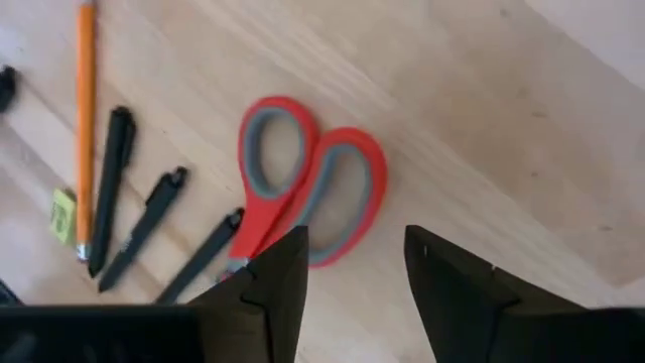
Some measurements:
Query: Up or down in the image: which way must the scissors located at (280, 206) move to reach the orange pencil located at (86, 86)?
Result: up
Query: Relative to the orange pencil located at (86, 86), is the black pen located at (168, 186) up or down in the image?
Result: down
Query: Which side of the frame must the black pen located at (168, 186) be shifted toward so it is in line with the gripper?
Result: right
Query: Which horizontal direction does the scissors located at (280, 206) take toward the orange pencil located at (86, 86) in this image, right or left?
Result: left
